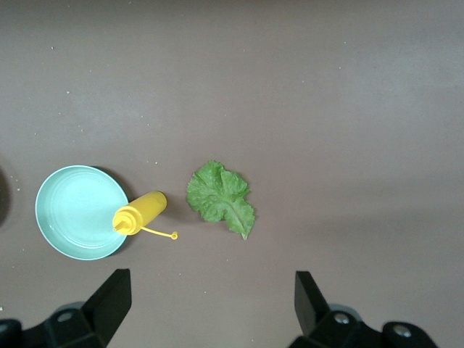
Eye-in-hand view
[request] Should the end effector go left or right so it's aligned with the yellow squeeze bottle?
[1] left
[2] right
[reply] [1] left
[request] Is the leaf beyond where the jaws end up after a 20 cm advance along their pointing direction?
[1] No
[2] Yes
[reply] [2] Yes
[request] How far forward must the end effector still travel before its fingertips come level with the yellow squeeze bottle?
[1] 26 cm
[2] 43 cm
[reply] [1] 26 cm
